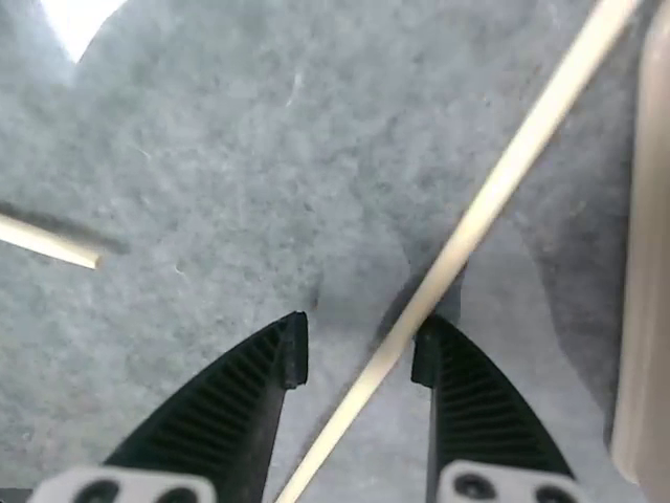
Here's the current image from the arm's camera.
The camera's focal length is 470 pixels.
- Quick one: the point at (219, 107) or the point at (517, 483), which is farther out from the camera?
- The point at (219, 107).
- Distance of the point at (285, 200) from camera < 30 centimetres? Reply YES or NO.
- YES.
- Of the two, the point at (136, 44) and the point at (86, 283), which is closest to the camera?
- The point at (136, 44).
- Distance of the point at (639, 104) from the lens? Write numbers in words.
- Nine centimetres.
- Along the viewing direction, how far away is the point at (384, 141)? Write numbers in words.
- Ten centimetres.
